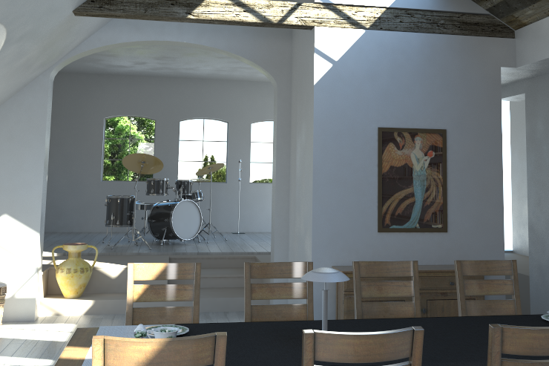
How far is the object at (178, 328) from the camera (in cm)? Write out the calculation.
Edge pixels: (146, 331), (189, 331)
Real size ≈ 22.3 cm
Apparent size = 189 − 146 = 43 px
Focal length ≈ 660 px
Depth = focal length × real size / apparent size = 660 × 22.3 / 43 = 342.3 cm
